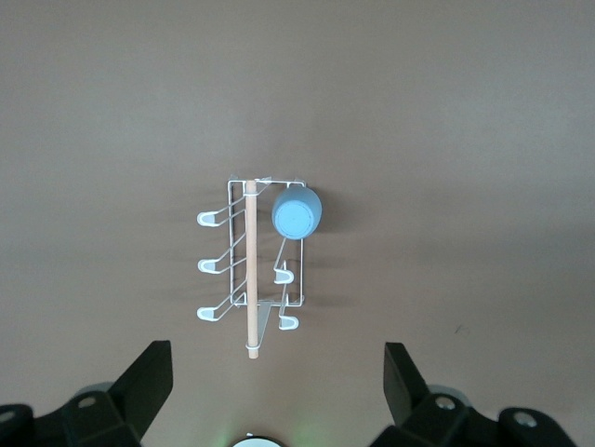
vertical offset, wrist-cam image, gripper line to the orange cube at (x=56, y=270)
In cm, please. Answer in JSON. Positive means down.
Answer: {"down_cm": null}
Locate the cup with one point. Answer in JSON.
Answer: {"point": [296, 213]}
